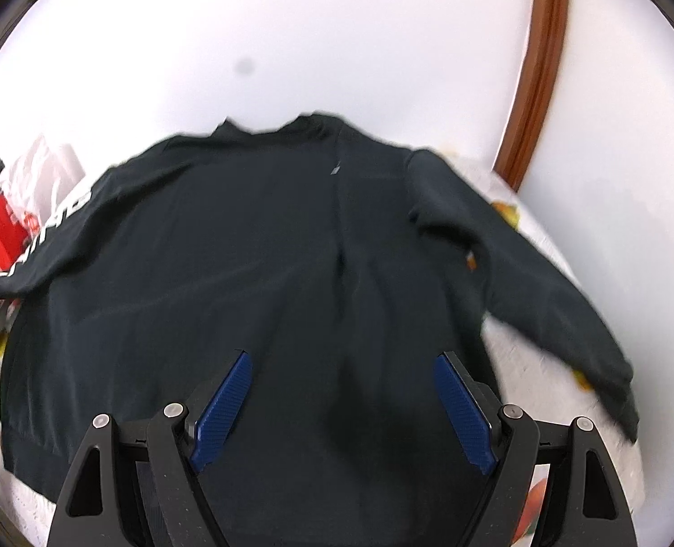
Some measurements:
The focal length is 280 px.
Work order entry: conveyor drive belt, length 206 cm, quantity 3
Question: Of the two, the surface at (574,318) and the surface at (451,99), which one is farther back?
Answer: The surface at (451,99).

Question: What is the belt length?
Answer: The belt length is 206 cm.

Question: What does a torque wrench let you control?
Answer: How tightly a fastener is turned

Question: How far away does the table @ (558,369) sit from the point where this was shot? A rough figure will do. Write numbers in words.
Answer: Seven inches.

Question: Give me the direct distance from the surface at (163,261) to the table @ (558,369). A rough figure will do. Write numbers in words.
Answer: Sixteen inches.

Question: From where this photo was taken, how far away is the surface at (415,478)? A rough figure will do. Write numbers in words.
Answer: Six inches.

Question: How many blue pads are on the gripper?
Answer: There are two blue pads, one on each finger.

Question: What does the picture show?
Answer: A dark long-sleeved garment lies spread out on a light patterned surface beside white walls, with a gripper's two blue-padded fingers in the foreground.

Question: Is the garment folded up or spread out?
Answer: The garment is spread out.

